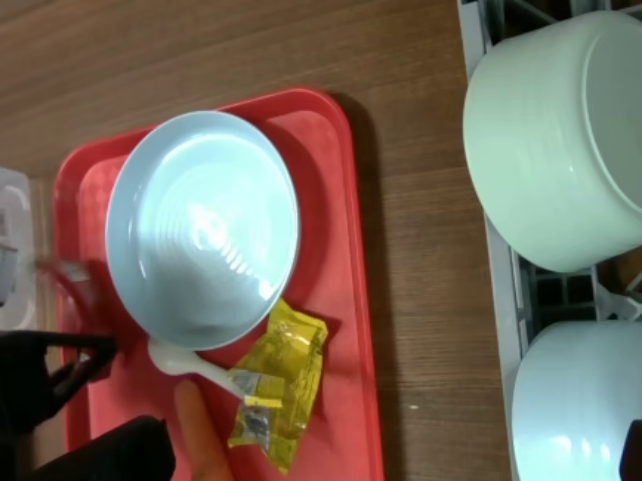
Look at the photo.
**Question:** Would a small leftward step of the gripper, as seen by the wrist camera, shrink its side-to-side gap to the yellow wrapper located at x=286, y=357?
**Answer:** yes

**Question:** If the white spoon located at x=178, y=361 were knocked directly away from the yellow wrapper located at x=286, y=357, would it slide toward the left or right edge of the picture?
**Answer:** left

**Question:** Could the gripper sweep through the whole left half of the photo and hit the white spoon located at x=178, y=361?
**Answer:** yes

